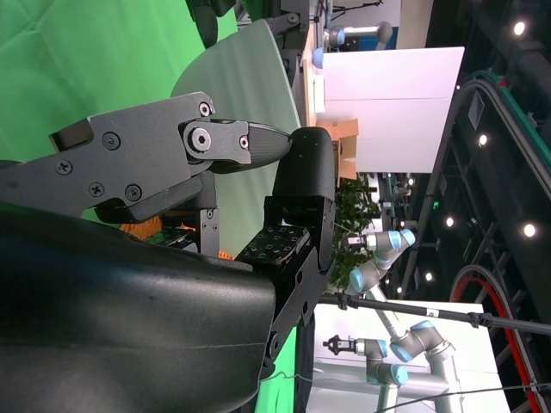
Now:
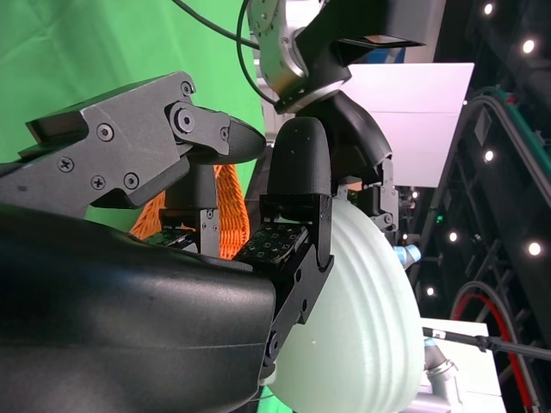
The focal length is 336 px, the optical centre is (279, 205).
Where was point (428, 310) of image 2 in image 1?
[427, 294]
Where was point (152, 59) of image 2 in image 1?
[139, 51]
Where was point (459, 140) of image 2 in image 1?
[452, 125]
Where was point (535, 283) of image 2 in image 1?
[531, 264]
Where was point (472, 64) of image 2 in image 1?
[462, 48]
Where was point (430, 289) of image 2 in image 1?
[428, 274]
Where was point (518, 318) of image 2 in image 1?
[515, 299]
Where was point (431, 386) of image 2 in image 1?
[429, 366]
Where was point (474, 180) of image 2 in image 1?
[469, 164]
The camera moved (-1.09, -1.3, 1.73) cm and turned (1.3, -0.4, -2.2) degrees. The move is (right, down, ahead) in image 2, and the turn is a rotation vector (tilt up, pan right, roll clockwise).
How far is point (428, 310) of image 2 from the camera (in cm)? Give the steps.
In image 1: (427, 294)
Lens distortion: small
With the camera's turn undone = (427, 294) rotated by (-1.3, 0.4, 2.2) degrees = (427, 308)
Disparity in y = 308 - 310 = -2 px, too small to triangulate
Depth by eye: about 533.4 cm
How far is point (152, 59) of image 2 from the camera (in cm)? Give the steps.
In image 1: (139, 51)
Lens distortion: small
With the camera's turn undone = (139, 51) rotated by (-1.3, 0.4, 2.2) degrees = (149, 55)
Disparity in y = 55 - 59 = -4 px, too small to triangulate
Depth by eye: about 40.0 cm
